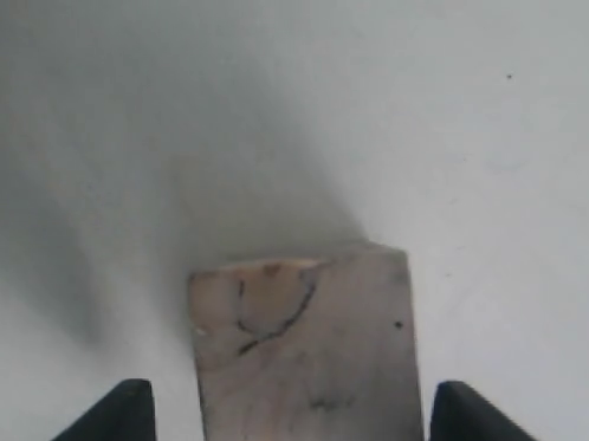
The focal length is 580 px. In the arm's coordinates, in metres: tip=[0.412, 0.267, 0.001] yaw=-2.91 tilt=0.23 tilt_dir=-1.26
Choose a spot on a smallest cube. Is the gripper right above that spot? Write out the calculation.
Smallest cube: pixel (308, 378)
Where the gripper would land: (288, 415)
Error right in the picture ≈ 0.003 m
Error up in the picture ≈ 0.014 m
Picture right, in the arm's axes = (cos(yaw), sin(yaw)) = (cos(-2.91), sin(-2.91)) = (-0.973, -0.230)
Picture up, in the arm's axes = (-sin(yaw), cos(yaw)) = (0.230, -0.973)
Move = error right · picture right + error up · picture up = 0.003 · (-0.973, -0.230) + 0.014 · (0.230, -0.973) = (0.000, -0.014) m
New position = tip + move = (0.412, 0.267) + (0.000, -0.014) = (0.412, 0.253) m
Length of the move = √(0.000² + (-0.014)²) = 0.014 m
Lined up (within 0.02 m)? 0.014 < 0.02, so yes
